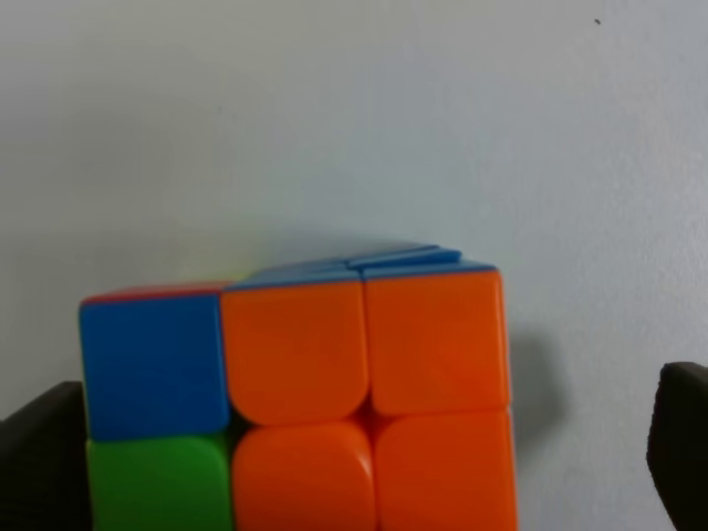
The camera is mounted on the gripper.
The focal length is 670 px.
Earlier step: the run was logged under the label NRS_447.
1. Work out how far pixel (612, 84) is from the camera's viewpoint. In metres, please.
0.141 metres.
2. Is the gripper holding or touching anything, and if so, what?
Not clearly; the cube is between its fingers, close to the left one
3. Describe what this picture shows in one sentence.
A puzzle cube with orange, blue and green squares sits on a pale grey surface, with dark gripper fingers at the left and right edges.
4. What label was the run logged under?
NRS_447
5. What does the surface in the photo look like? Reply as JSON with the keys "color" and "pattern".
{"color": "light grey", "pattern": "plain"}
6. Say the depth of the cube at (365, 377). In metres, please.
0.089 metres.
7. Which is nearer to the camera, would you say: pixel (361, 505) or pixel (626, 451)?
Pixel (361, 505).
